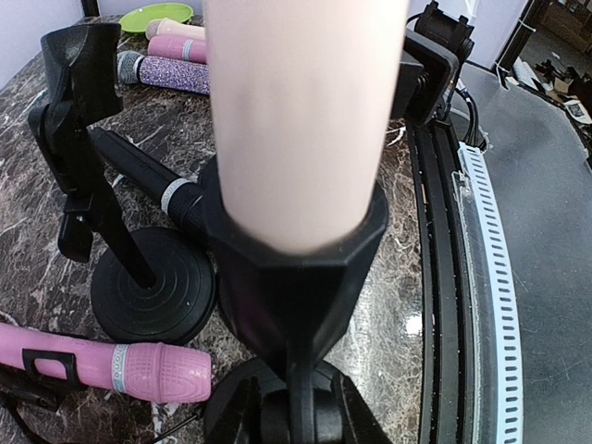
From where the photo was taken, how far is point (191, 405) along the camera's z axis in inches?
8.22

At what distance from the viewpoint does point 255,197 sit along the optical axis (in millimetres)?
53

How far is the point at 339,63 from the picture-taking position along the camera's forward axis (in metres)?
0.04

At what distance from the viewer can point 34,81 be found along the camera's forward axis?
1.279 ft

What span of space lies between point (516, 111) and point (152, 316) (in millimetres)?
715

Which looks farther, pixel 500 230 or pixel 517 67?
pixel 517 67

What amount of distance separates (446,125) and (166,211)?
403 mm

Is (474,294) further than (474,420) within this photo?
Yes

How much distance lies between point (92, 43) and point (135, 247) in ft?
0.43

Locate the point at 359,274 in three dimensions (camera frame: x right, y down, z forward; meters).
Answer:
(0.014, 0.010, 0.061)

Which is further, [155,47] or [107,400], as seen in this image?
[155,47]

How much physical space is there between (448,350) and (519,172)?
1.076 ft

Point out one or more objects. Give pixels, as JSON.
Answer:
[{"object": "green plate", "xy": [155, 16]}]

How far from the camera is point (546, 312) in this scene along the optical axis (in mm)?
281

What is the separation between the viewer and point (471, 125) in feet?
1.43

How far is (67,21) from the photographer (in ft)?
1.70

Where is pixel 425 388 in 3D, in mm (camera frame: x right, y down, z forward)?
(119, 144, 233)

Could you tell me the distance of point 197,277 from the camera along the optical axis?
24.6 cm
